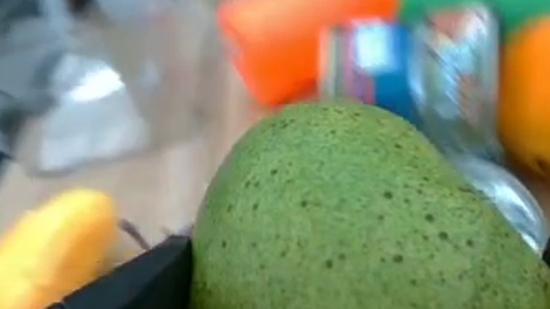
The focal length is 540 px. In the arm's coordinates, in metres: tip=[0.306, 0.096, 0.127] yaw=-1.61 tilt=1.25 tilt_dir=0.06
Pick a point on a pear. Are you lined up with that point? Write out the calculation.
Pear: at (377, 286)
Where the gripper would land, going straight down: (365, 258)
Offset right in the image ≈ 0.005 m
Offset up in the image ≈ -0.023 m
Image right, in the arm's axes = (cos(yaw), sin(yaw)) = (cos(-1.61), sin(-1.61)) = (-0.039, -0.999)
Image up, in the arm's axes = (-sin(yaw), cos(yaw)) = (0.999, -0.039)
Move = offset right × image right + offset up × image up = 0.005 × (-0.039, -0.999) + (-0.023) × (0.999, -0.039) = (-0.023, -0.004) m
Target = tip + move = (0.306, 0.096) + (-0.023, -0.004) = (0.283, 0.092) m
Length of the move = √((-0.023)² + (-0.004)²) = 0.023 m
Lined up (within 0.02 m)? 0.023 ≥ 0.02, so no
